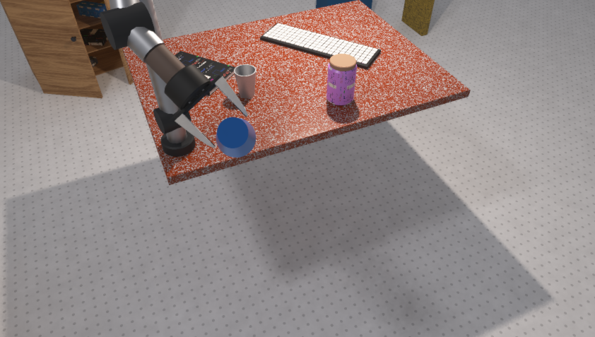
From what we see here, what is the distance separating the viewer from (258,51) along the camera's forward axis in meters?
1.699

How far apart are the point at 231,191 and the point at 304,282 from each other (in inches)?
24.35

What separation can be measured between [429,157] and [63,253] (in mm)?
1798

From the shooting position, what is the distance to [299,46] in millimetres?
1694

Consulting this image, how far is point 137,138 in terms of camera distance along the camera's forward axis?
8.327 feet

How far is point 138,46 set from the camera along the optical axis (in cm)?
85.0

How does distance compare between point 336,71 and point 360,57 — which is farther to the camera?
point 360,57

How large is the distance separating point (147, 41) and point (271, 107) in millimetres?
635

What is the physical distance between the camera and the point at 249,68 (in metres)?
1.471

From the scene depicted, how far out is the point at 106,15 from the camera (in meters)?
0.831

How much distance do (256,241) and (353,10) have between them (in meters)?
1.067

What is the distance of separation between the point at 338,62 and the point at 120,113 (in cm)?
174.5

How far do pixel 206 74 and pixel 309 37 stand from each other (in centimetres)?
43.1

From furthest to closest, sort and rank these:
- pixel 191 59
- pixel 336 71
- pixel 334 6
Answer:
pixel 334 6 → pixel 191 59 → pixel 336 71

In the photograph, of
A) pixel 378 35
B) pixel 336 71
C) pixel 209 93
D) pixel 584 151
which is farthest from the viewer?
pixel 584 151

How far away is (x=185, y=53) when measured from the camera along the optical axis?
166.0 centimetres

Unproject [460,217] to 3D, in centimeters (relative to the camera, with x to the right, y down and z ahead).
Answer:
(75.0, 22.5, 214.3)

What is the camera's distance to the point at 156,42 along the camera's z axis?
85.5 cm

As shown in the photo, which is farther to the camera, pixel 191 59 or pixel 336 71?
pixel 191 59

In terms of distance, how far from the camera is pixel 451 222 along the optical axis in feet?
6.960

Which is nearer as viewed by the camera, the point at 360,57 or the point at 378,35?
the point at 360,57

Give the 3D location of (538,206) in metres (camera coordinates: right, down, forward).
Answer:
(1.133, 0.180, 2.190)

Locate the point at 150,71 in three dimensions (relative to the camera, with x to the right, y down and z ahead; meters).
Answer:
(-0.360, -0.238, 1.142)
